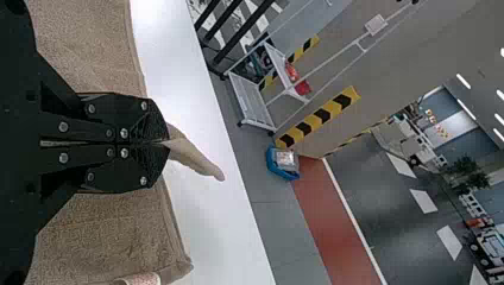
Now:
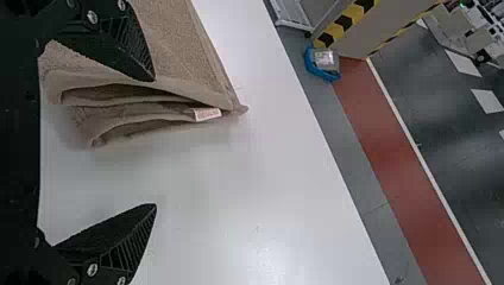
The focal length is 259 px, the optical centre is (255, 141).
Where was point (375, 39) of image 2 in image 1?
[330, 144]
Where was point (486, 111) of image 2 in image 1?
[424, 210]
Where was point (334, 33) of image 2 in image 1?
[295, 136]
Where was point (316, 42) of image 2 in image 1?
[278, 141]
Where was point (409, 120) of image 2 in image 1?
[360, 218]
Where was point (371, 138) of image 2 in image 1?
[327, 241]
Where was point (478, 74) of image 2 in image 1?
[413, 175]
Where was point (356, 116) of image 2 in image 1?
[312, 217]
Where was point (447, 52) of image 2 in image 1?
[388, 155]
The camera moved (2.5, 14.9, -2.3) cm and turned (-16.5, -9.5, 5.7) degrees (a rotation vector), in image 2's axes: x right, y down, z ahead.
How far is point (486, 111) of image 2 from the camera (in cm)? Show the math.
Same point in image 1: (424, 210)
Lens distortion: small
With the camera's turn undone = (424, 210) rotated by (16.5, 9.5, -5.7) degrees = (490, 117)
Disparity in y = 117 - 111 = 6 px, too small to triangulate
Depth by eye ≈ 495.7 cm
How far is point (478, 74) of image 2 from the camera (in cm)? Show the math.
Same point in image 1: (413, 175)
Lens distortion: small
With the camera's turn undone = (413, 175) rotated by (16.5, 9.5, -5.7) degrees = (481, 79)
Disparity in y = 79 - 74 = 5 px, too small to triangulate
Depth by eye ≈ 611.7 cm
